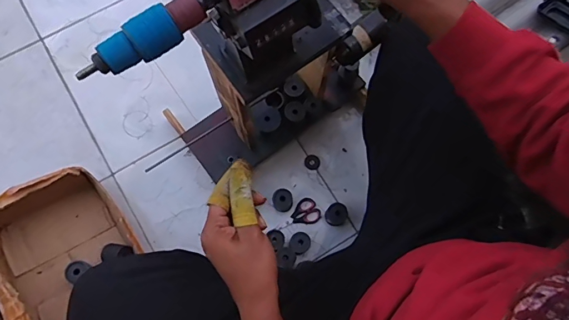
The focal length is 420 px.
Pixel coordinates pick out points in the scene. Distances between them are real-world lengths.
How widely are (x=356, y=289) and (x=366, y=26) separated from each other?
43.6cm

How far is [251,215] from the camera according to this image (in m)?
0.480

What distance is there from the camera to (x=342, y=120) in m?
1.002

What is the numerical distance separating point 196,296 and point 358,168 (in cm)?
49.1

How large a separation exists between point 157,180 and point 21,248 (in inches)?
11.86

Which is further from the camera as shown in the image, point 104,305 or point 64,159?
point 64,159

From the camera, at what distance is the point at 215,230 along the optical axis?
46.6 cm

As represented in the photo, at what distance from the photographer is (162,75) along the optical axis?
3.308ft

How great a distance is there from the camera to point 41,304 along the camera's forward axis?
856 millimetres

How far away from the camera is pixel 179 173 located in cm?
95.5

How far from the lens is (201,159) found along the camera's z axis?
911 mm

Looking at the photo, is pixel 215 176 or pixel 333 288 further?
pixel 215 176

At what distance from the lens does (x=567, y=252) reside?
0.345 meters

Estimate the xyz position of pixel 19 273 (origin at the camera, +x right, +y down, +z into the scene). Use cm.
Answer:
(-53.9, 23.0, 85.8)

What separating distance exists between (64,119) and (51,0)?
32.9cm

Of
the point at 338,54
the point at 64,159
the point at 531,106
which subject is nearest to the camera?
the point at 531,106

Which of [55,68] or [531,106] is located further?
[55,68]

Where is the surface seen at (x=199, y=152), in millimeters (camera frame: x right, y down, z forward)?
(-183, -16, 911)

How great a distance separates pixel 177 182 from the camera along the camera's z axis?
37.57 inches

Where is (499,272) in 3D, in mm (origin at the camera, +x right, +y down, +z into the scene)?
(204, 107, 399)

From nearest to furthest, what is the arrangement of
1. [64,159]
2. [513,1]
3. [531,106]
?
[531,106] → [513,1] → [64,159]

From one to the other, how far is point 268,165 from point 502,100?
0.566 m

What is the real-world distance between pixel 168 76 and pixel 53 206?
38.4 cm
